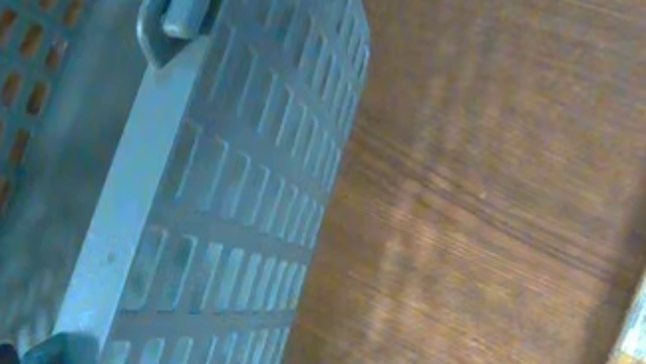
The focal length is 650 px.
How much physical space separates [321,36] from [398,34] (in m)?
0.162

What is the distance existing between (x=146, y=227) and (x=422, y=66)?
1.043 ft

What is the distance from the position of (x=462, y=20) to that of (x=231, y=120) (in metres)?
0.276

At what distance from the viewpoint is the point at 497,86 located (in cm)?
42.5

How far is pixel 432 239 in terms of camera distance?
0.417 meters

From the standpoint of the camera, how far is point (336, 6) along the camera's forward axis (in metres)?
0.324

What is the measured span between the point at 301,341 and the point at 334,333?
0.024m

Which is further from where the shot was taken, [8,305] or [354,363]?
[8,305]

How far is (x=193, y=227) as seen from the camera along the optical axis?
0.206 metres

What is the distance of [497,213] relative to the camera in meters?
0.407

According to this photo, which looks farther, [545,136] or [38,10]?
[38,10]

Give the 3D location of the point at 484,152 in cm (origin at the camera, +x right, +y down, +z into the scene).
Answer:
(10.6, -2.0, 41.8)

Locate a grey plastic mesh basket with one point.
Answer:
(12, 88)

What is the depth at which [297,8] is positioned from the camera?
264mm

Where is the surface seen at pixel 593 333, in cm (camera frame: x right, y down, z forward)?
(15.8, 8.8, 37.5)

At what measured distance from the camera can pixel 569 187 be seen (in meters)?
0.397

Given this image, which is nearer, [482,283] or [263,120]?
[263,120]

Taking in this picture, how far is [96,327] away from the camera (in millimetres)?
155
